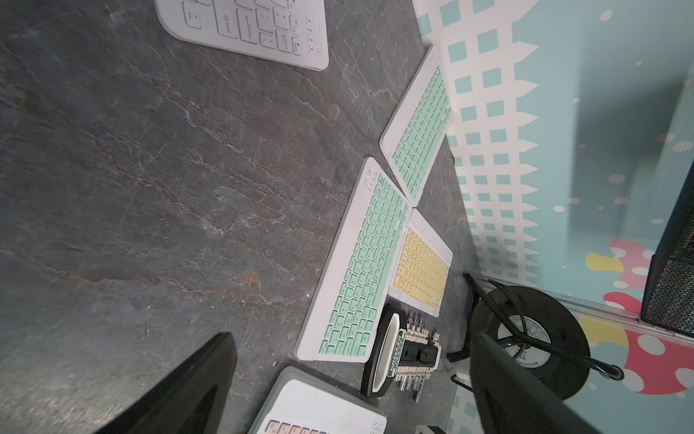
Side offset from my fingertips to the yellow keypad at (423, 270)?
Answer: right by 145 mm
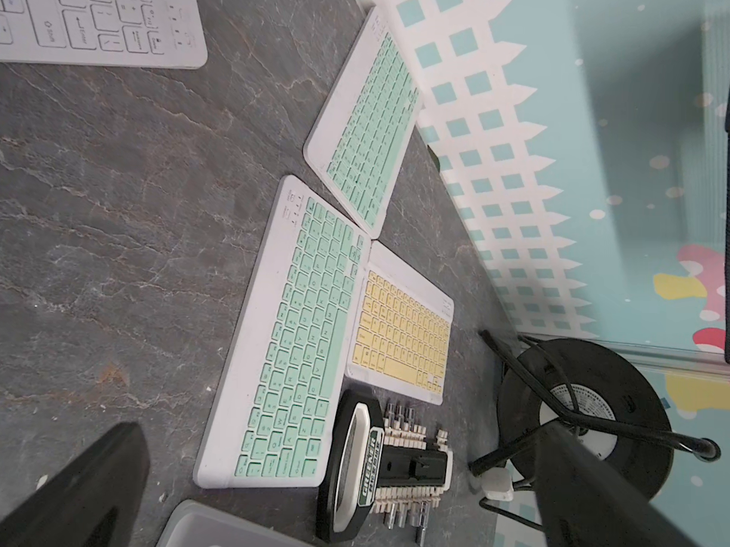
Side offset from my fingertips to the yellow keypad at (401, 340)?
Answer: right by 84 mm
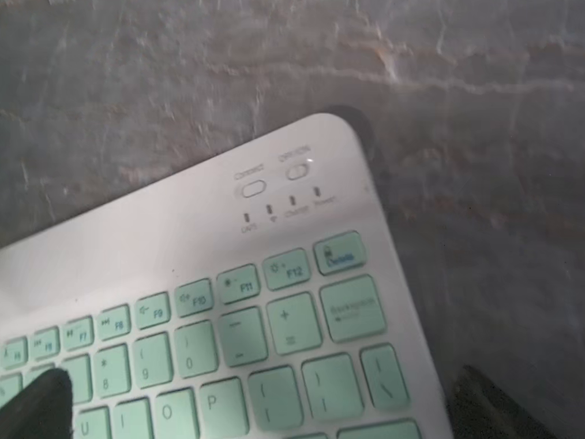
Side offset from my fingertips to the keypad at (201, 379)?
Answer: left by 19 mm
